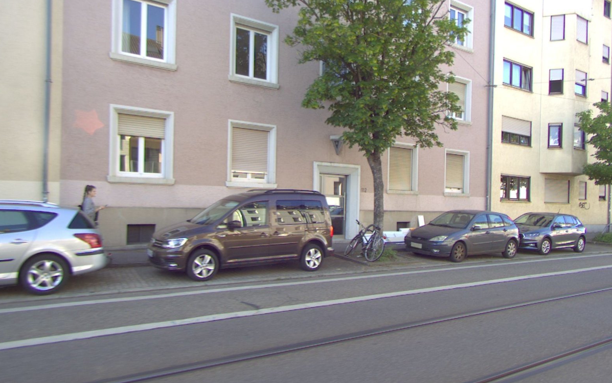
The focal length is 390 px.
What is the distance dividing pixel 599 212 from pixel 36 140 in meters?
29.3

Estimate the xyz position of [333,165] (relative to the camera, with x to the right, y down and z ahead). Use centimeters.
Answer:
(96, -89, 1396)

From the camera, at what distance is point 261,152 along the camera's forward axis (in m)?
12.6

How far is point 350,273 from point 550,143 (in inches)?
682

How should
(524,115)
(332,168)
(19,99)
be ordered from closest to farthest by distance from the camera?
(19,99) → (332,168) → (524,115)

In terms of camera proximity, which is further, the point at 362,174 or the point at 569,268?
the point at 362,174

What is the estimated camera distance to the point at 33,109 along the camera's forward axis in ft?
30.3

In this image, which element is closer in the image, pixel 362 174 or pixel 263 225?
pixel 263 225

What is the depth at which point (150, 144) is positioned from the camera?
41.7ft

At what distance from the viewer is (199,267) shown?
765 cm

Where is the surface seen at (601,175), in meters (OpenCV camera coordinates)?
(15.03, -0.77, 20.25)

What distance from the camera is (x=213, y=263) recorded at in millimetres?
7814

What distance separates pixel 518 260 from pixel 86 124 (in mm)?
12533

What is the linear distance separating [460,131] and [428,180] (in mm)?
2972

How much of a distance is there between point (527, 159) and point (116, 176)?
19404 mm

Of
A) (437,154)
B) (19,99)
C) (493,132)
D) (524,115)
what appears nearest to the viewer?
(19,99)

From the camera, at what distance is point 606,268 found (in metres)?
9.77

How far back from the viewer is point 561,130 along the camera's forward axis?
814 inches

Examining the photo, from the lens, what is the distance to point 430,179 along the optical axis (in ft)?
54.6

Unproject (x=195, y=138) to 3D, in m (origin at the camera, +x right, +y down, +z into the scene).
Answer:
(-3.26, -1.48, 11.32)

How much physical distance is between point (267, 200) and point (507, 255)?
868 cm

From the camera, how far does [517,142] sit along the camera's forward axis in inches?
789

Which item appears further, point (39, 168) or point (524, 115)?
point (524, 115)
